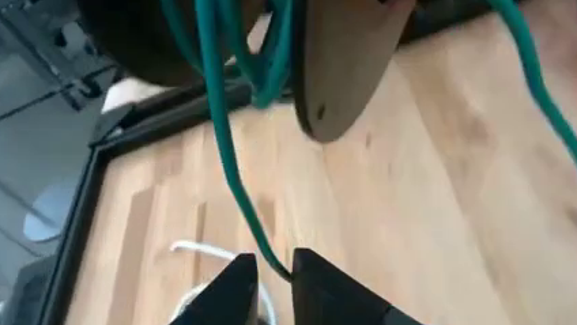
Query: How big is the depth gap between the point at x=37, y=186 and the point at x=52, y=291 (centimeters)? Digits only.
Result: 162.0
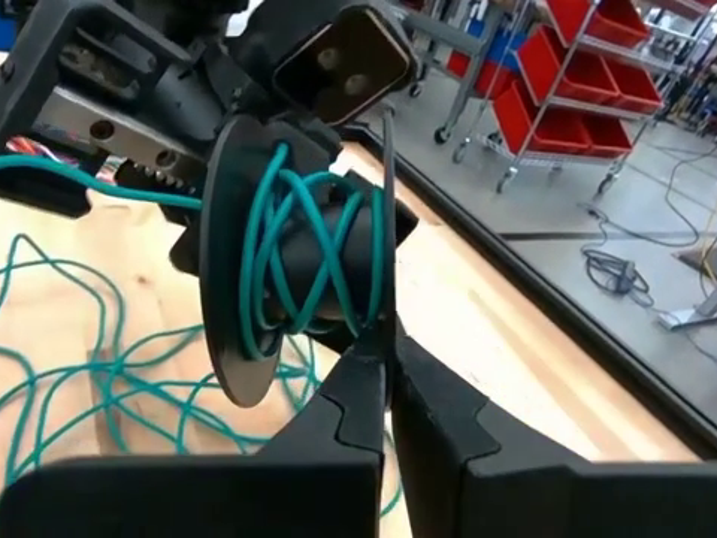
Query: How big is the depth gap between the point at x=165, y=226 and the point at x=447, y=381 (centimeters)? Digits only.
Result: 29.5
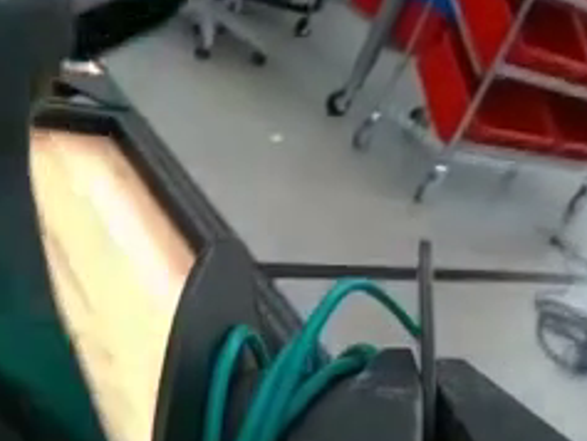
Query: How big is the depth gap between the point at x=461, y=125 and the point at x=112, y=241 (centimeters)? Digits only.
Result: 251.4
